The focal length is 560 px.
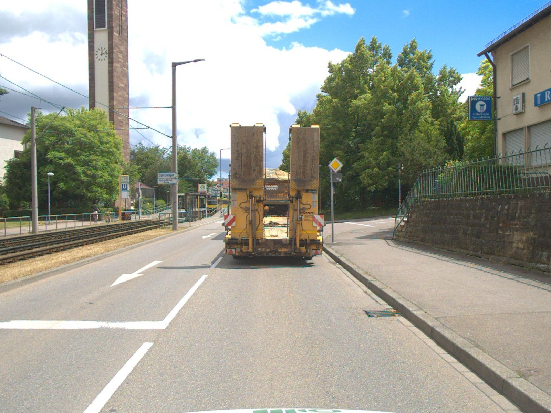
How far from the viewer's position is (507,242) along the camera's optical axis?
12.5 m

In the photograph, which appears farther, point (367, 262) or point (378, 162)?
point (378, 162)

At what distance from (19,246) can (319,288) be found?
18177 mm

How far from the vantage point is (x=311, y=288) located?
10449 mm

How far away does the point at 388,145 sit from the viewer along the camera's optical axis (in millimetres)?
43733

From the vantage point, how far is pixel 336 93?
170 ft

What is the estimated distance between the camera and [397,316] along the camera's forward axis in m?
7.86

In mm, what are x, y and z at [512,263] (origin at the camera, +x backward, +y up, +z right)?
(-12042, -1162, 5108)

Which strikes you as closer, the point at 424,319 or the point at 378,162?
the point at 424,319

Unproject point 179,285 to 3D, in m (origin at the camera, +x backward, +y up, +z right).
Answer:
(-10.78, -1.46, -1.87)

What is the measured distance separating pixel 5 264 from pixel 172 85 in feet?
63.3

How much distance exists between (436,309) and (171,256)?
33.7ft

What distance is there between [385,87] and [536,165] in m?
23.6

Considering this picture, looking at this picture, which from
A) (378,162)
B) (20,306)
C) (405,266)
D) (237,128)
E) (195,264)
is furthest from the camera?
(378,162)

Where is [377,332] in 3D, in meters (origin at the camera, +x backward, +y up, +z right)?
(-6.79, -1.47, 1.24)

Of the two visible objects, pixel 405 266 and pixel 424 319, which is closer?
pixel 424 319

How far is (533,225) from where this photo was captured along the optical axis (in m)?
11.4

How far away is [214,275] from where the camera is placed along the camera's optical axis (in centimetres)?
1231

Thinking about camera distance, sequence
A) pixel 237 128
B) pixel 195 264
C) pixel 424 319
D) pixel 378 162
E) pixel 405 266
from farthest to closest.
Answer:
pixel 378 162, pixel 195 264, pixel 237 128, pixel 405 266, pixel 424 319

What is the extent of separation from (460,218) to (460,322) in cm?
899

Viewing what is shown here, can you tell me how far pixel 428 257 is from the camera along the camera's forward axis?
14273mm

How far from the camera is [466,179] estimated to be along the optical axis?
1931 centimetres

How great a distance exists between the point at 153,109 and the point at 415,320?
28.1 m
